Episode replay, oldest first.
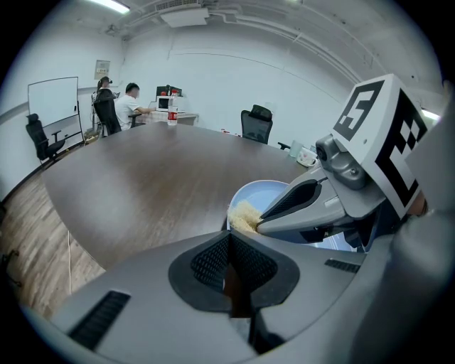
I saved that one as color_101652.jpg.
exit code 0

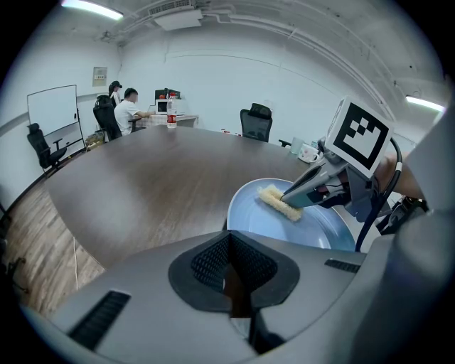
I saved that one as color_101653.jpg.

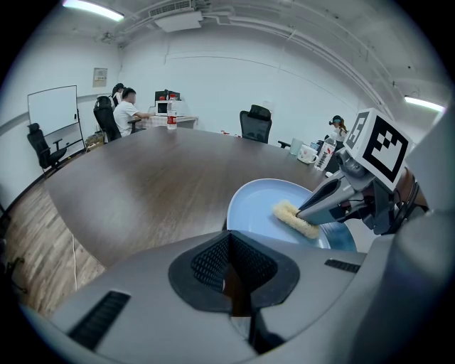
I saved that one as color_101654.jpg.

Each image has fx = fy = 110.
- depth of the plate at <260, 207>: 7.8 inches.
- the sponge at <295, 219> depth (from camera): 5.9 inches.
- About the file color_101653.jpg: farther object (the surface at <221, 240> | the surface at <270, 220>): The surface at <270, 220>.
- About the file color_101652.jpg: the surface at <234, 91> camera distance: 81.4 inches.
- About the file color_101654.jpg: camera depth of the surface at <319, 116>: 80.2 inches.
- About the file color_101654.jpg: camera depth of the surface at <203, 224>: 6.2 inches.
